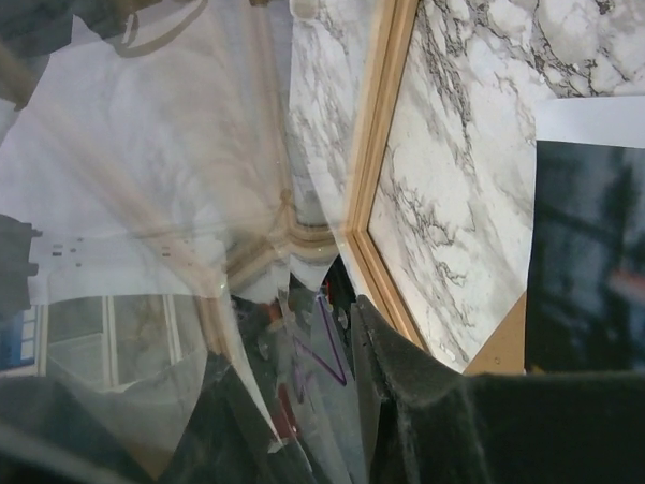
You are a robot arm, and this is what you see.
Query: Please report the distance between the lens and the spot at (53, 57). [meters] Tell me briefly.
Result: 0.280 meters.
Query: Taking depth into account, what's the distance between the spot at (596, 33) and the spot at (53, 57)? [meters] Tell me briefly.
Result: Roughly 0.310 meters in a straight line.
Query: between the spot at (596, 33) and the spot at (406, 305) which is further from camera
Tell me briefly.
Result: The farther one is the spot at (406, 305).
Query: Distance from camera to the spot at (503, 92): does it exceed 0.082 meters? Yes or no?
Result: Yes
Query: Report the depth value at the spot at (389, 334). [meters] Tell me briefly.
Result: Its depth is about 0.101 meters.
